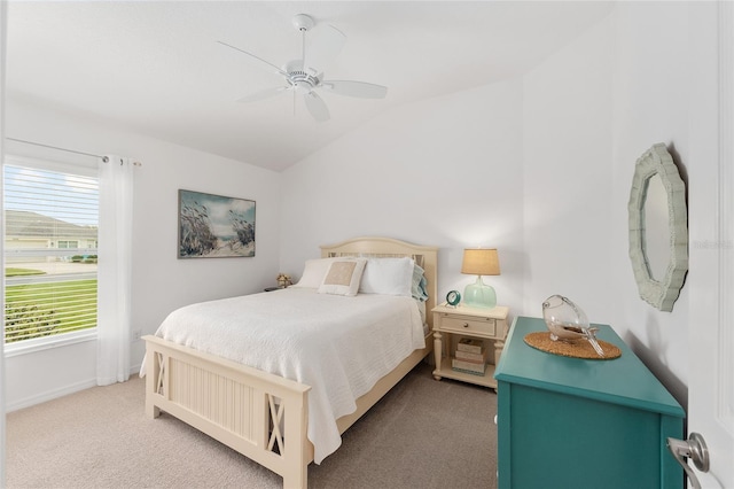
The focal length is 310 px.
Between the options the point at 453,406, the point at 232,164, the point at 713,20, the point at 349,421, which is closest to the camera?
the point at 713,20

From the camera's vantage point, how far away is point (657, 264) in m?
1.21

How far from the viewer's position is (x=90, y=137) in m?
2.79

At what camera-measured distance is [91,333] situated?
9.30 ft

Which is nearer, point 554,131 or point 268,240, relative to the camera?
point 554,131

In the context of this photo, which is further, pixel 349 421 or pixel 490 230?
pixel 490 230

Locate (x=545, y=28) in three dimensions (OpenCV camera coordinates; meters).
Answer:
(1.33, -1.61, 2.31)

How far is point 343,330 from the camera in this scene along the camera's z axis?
6.41ft

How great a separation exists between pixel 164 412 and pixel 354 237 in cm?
251

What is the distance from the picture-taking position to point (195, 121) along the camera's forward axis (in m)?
3.08

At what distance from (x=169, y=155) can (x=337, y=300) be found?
2.45 m

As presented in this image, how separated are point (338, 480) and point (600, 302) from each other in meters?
2.24

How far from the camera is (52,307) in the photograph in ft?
8.60

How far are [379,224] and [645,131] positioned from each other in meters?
2.61

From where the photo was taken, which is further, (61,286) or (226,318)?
(61,286)

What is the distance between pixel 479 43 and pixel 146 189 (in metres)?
3.39

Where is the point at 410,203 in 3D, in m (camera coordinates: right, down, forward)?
(0.50, -0.47, 3.57)

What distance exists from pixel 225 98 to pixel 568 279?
3.40 m

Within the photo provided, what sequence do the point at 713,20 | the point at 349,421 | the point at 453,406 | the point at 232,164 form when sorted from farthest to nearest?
the point at 232,164 > the point at 453,406 > the point at 349,421 > the point at 713,20

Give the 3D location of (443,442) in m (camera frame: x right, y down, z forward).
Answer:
(0.50, 1.30, 2.03)

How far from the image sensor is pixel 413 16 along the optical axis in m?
2.14

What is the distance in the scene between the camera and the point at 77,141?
2719mm

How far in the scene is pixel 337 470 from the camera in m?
1.79
